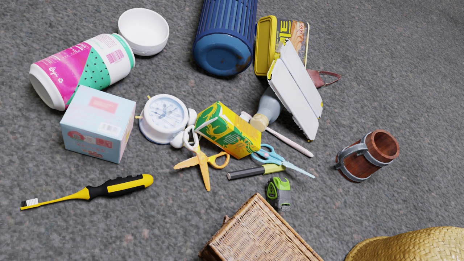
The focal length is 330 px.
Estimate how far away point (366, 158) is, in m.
0.65
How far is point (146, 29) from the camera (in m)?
0.68
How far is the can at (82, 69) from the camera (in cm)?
59.8
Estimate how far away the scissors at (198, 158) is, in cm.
61.1
